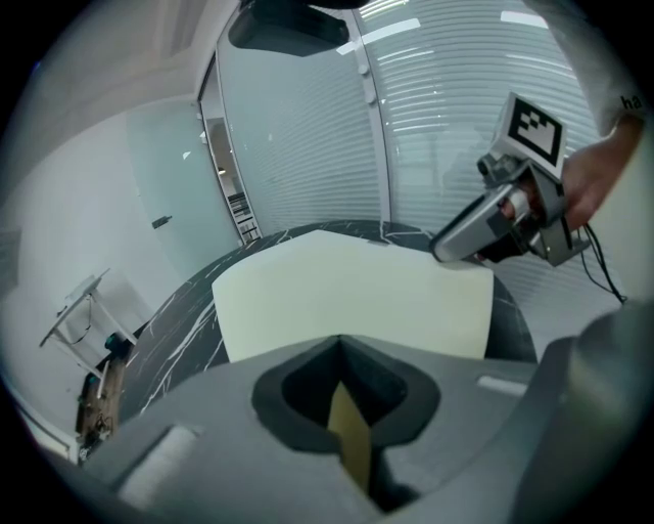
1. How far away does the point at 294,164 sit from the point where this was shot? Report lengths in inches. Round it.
about 25 in
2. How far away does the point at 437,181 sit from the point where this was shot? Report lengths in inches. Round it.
about 14 in
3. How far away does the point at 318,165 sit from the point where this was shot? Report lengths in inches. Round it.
about 23 in
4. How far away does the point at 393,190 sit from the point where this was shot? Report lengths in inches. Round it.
about 18 in
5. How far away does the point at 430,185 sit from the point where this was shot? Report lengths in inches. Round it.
about 15 in
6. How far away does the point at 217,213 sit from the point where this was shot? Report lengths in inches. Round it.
about 63 in
